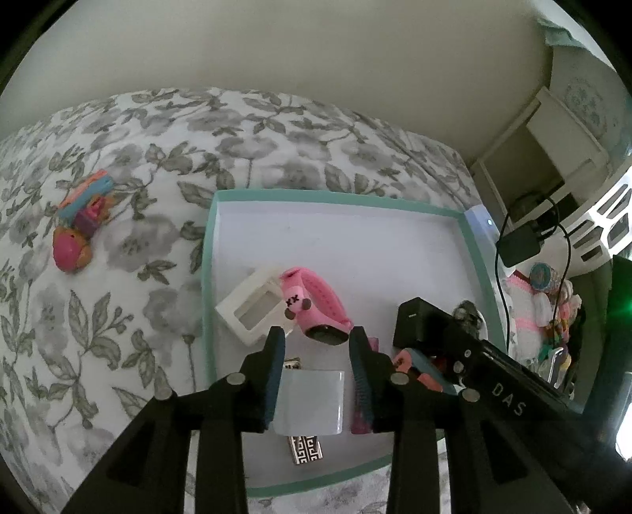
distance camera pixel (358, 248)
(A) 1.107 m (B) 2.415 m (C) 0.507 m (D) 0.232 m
(D)
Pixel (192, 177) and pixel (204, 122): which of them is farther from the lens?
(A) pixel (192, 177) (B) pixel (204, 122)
(B)
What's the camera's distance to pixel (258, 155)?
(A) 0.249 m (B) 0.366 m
(A)
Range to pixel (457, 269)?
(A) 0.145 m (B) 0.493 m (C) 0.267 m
(C)
